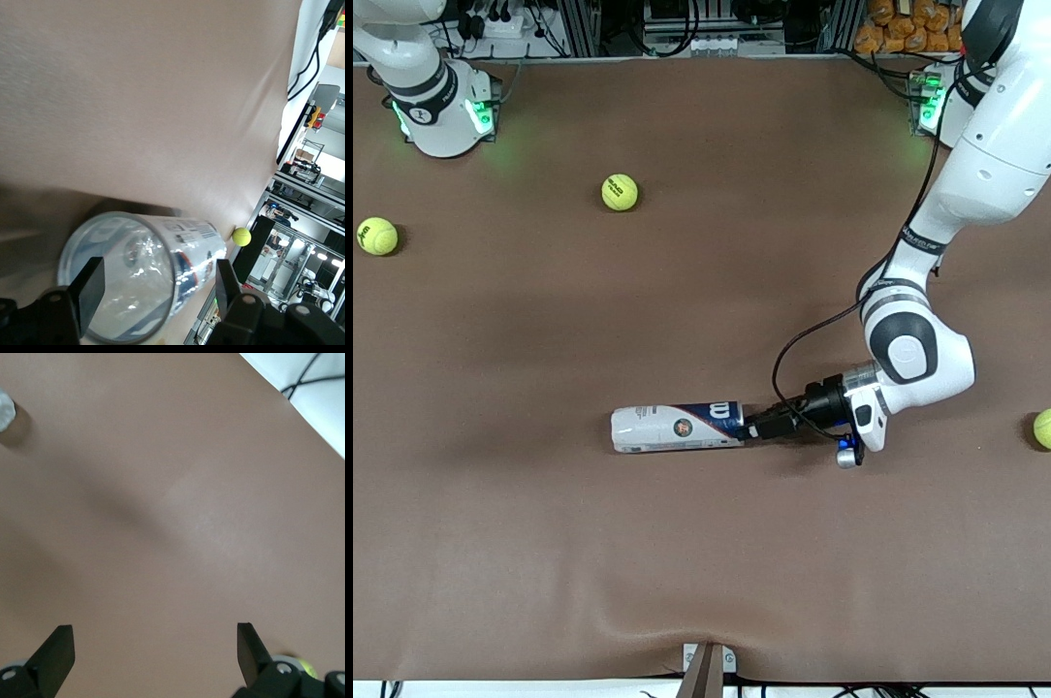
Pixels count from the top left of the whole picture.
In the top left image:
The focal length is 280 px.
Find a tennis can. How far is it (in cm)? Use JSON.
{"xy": [139, 273], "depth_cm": 19.3}
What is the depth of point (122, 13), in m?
0.127
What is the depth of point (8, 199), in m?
0.118
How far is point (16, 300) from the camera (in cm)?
15.1
